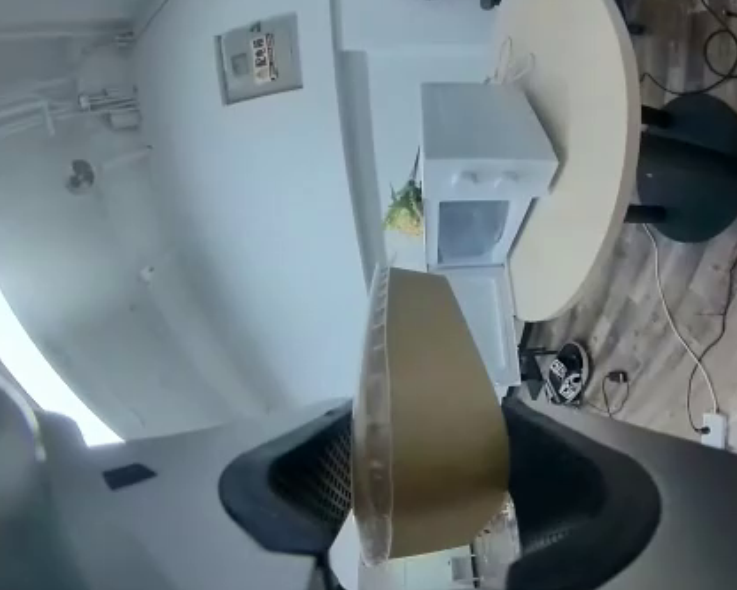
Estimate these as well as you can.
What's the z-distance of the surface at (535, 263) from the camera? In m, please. Approximately 0.536 m
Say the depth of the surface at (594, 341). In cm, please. Approximately 123.8 cm
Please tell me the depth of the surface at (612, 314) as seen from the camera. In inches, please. Approximately 41.4 in
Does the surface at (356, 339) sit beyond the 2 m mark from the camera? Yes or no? Yes
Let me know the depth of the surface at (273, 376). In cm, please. Approximately 308.6 cm
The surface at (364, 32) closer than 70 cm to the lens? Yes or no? No
